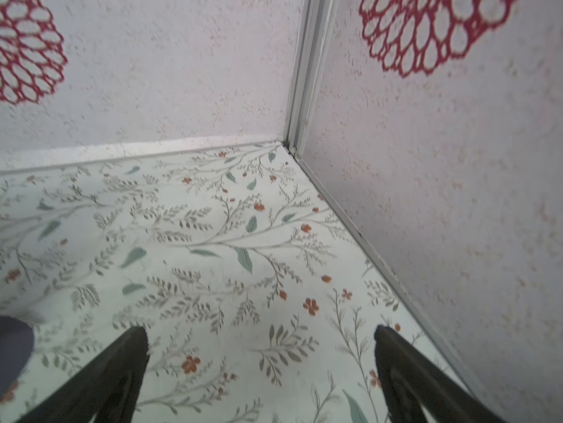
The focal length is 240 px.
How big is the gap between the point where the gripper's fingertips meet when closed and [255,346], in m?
0.148

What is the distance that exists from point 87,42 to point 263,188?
0.318 metres

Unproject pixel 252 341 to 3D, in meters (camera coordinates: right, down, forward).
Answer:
(-0.028, 0.116, 0.227)

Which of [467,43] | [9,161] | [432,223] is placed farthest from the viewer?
[9,161]

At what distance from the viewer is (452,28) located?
0.246 m

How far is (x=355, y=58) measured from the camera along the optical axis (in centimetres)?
35.8

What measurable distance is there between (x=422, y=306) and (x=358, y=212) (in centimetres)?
14.9

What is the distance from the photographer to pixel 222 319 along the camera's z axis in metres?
0.235

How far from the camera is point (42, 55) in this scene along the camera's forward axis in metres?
0.295

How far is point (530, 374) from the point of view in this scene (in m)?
0.237

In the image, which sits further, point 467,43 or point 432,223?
point 432,223

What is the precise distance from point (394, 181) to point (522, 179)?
126mm

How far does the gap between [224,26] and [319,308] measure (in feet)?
1.344

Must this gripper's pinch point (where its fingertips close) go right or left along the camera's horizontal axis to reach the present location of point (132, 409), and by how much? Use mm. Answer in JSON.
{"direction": "left", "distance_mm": 45}

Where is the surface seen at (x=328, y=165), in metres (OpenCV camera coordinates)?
(0.087, -0.083, 0.460)

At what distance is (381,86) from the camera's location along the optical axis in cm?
32.8

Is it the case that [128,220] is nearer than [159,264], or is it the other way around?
[159,264]

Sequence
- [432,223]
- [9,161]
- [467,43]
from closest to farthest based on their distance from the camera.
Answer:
[467,43] < [432,223] < [9,161]

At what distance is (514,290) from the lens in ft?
0.785

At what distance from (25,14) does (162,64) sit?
16.2cm

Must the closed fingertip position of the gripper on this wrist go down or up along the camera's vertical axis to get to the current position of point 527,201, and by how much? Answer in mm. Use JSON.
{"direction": "up", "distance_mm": 56}

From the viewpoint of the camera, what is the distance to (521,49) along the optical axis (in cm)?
20.8

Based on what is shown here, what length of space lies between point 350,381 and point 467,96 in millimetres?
277

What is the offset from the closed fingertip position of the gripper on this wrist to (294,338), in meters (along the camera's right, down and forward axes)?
(0.021, 0.067, 0.140)

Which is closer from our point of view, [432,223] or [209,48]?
[432,223]

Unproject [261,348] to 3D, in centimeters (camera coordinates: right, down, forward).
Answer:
(-1.9, 12.0, 22.4)

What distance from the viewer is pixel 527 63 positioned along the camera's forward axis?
207mm
